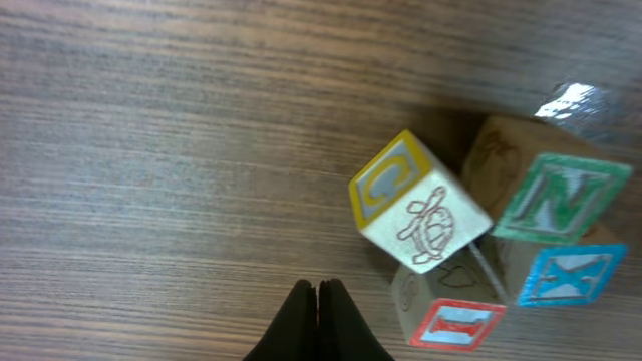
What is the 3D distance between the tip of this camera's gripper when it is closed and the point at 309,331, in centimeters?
2.2

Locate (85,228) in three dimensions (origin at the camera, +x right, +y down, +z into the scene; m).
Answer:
(-0.097, 0.019, 0.132)

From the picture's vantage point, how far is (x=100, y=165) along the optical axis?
0.386 feet

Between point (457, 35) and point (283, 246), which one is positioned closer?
point (457, 35)

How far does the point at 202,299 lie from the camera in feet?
0.514

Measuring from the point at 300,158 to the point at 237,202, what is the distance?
31 millimetres

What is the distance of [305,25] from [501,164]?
74mm

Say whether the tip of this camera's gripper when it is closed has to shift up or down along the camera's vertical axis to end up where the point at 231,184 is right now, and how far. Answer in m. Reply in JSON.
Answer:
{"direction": "up", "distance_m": 0.033}

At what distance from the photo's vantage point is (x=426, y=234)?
9.9 cm

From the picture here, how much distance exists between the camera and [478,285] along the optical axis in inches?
4.97

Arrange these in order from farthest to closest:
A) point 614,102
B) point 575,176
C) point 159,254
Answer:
1. point 159,254
2. point 614,102
3. point 575,176

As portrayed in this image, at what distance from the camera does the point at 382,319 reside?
0.170 metres

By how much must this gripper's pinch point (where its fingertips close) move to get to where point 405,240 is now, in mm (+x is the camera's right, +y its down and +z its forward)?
(27, -16, 5)

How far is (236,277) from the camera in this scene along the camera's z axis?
0.149m

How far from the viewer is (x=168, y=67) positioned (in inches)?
3.98

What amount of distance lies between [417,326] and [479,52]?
0.100m

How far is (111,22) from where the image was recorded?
94 mm

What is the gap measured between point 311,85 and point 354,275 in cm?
9.0

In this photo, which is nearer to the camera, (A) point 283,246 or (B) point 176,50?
(B) point 176,50

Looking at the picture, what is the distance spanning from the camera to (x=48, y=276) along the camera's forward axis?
145 millimetres

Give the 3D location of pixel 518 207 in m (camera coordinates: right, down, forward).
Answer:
(0.059, 0.008, 0.097)

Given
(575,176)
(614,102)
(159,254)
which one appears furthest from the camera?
(159,254)

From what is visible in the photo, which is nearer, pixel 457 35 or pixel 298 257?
pixel 457 35

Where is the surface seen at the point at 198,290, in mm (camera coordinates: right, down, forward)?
(-58, 52, 153)

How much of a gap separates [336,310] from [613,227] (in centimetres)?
14.3

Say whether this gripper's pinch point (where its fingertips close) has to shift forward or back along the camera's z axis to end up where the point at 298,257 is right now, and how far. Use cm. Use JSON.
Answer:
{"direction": "forward", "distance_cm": 4.9}

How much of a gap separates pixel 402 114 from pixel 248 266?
9.3 cm
